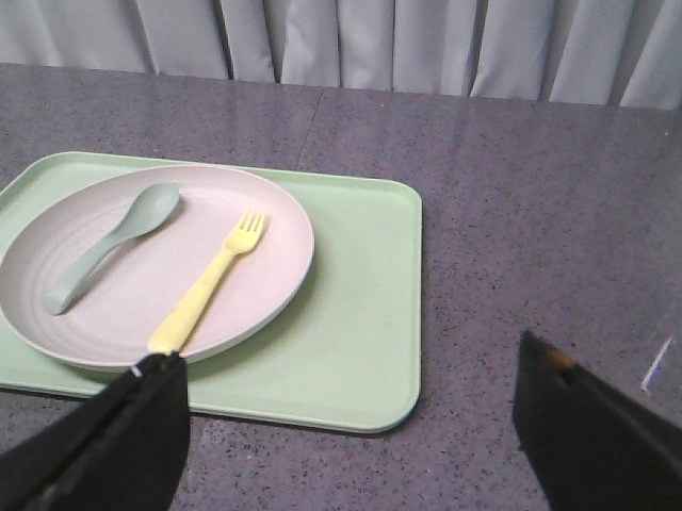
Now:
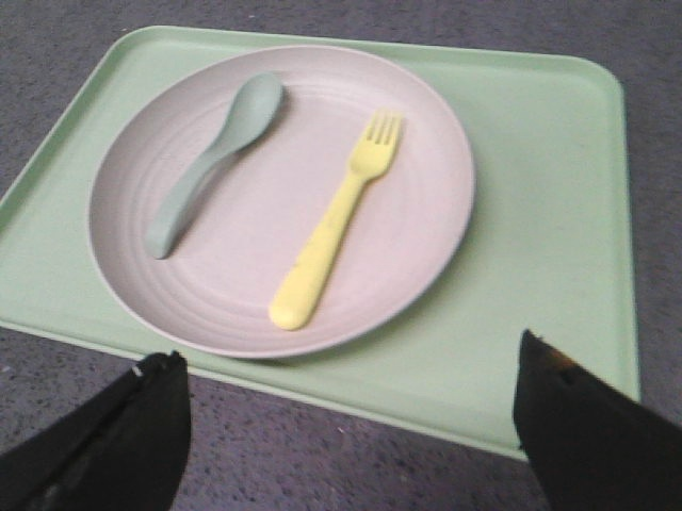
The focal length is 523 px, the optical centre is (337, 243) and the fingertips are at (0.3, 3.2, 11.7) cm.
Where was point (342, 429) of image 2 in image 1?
[202, 429]
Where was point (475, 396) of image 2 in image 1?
[309, 394]
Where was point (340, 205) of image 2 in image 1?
[214, 270]
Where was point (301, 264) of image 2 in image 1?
[177, 309]
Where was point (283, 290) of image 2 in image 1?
[161, 327]
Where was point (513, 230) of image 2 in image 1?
[343, 287]
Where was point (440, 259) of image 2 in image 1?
[284, 300]
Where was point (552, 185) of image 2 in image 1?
[373, 259]
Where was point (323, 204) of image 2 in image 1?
[201, 271]
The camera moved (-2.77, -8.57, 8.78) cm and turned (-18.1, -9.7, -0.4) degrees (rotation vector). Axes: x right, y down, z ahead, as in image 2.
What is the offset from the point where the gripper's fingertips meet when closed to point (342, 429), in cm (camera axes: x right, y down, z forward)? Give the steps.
Match in image 1: (202, 429)
Lens distortion: small
With the camera's turn undone = (202, 429) rotated by (18.1, 9.7, 0.4) degrees = (298, 253)
Shift in y = 253 - 429 = -176 px
Pixels from centre = 253 - 243 = 10 px
Depth = (focal length · move down - pixels from centre · move ahead) / shift = (523 · (-8.57) - 10 · 8.78) / (-176) = (-4482.11 - 87.8) / (-176) = -4569.91 / (-176) = 26.0 cm
Right of the camera = (x - centre x) · depth / focal length = (342 - 337) · 26.0 / 523 = 0.2 cm
Down from the camera = (y - centre y) · depth / focal length = (429 - 243) · 26.0 / 523 = 9.2 cm
Offset = (right, down, depth) - fingertips = (0.2, 9.2, 26.0) - (0.3, 3.2, 11.7) = (-0.1, 6.0, 14.3) cm
Between the fingers? no
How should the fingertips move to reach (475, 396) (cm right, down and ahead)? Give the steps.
Match in image 1: (309, 394)
Lens distortion: small
With the camera's turn undone = (309, 394) rotated by (18.1, 9.7, 0.4) degrees = (397, 225)
Shift in y = 225 - 396 = -171 px
Pixels from centre = 225 - 243 = -18 px
Depth = (focal length · move down - pixels from centre · move ahead) / shift = (523 · (-8.57) - (-18) · 8.78) / (-171) = (-4482.11 - (-158.04)) / (-171) = -4324.07 / (-171) = 25.3 cm
Right of the camera = (x - centre x) · depth / focal length = (475 - 337) · 25.3 / 523 = 6.7 cm
Down from the camera = (y - centre y) · depth / focal length = (396 - 243) · 25.3 / 523 = 7.4 cm
Offset = (right, down, depth) - fingertips = (6.7, 7.4, 25.3) - (0.3, 3.2, 11.7) = (6.4, 4.2, 13.6) cm
Between the fingers? no
